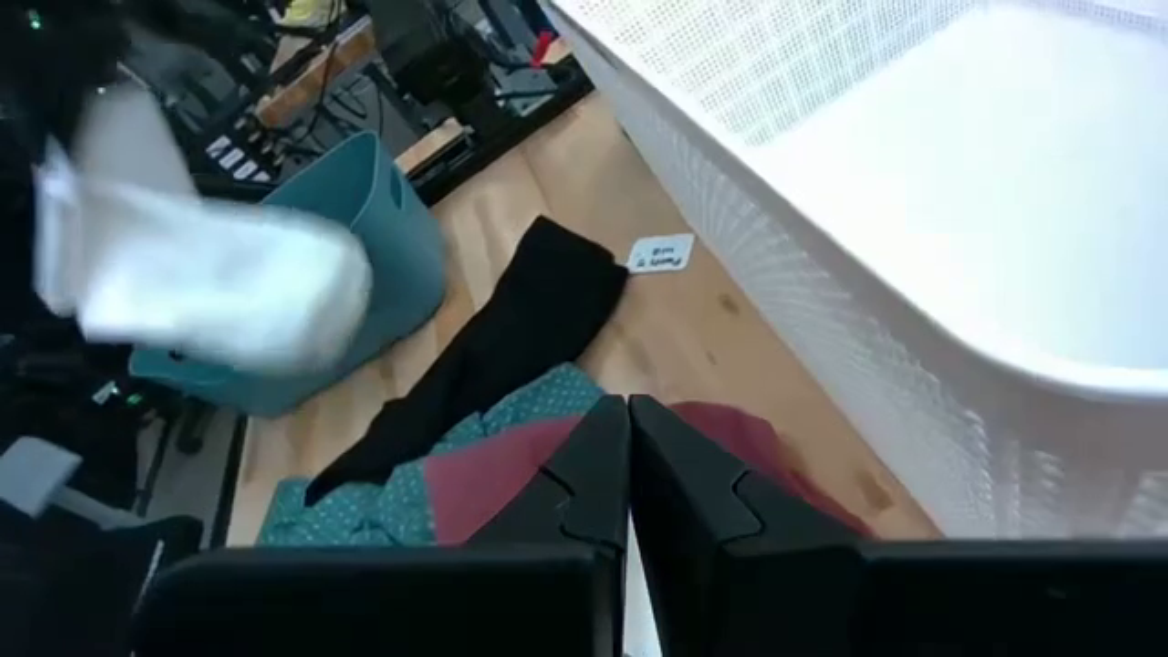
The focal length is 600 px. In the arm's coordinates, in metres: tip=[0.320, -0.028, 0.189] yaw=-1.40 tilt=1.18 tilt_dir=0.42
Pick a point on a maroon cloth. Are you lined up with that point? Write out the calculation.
Maroon cloth: at (480, 475)
Going straight down, the gripper lands: below the picture
Offset right in the picture ≈ -0.126 m
Offset up in the picture ≈ 0.072 m
Picture right, in the arm's axes = (cos(yaw), sin(yaw)) = (cos(-1.40), sin(-1.40)) = (0.170, -0.985)
Picture up, in the arm's axes = (-sin(yaw), cos(yaw)) = (0.985, 0.170)
Move = offset right × picture right + offset up × picture up = -0.126 × (0.170, -0.985) + 0.072 × (0.985, 0.170) = (0.049, 0.136) m
Target = tip + move = (0.320, -0.028) + (0.049, 0.136) = (0.369, 0.108) m
Length of the move = √(0.049² + 0.136²) = 0.145 m
Lined up (within 0.02 m)? 0.145 ≥ 0.02, so no
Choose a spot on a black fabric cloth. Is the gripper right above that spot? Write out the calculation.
Black fabric cloth: at (541, 318)
Going straight down, the gripper lands: below the picture
Offset right in the picture ≈ -0.146 m
Offset up in the picture ≈ 0.234 m
Picture right, in the arm's axes = (cos(yaw), sin(yaw)) = (cos(-1.40), sin(-1.40)) = (0.170, -0.985)
Picture up, in the arm's axes = (-sin(yaw), cos(yaw)) = (0.985, 0.170)
Move = offset right × picture right + offset up × picture up = -0.146 × (0.170, -0.985) + 0.234 × (0.985, 0.170) = (0.206, 0.184) m
Target = tip + move = (0.320, -0.028) + (0.206, 0.184) = (0.526, 0.156) m
Length of the move = √(0.206² + 0.184²) = 0.276 m
Lined up (within 0.02 m)? 0.276 ≥ 0.02, so no
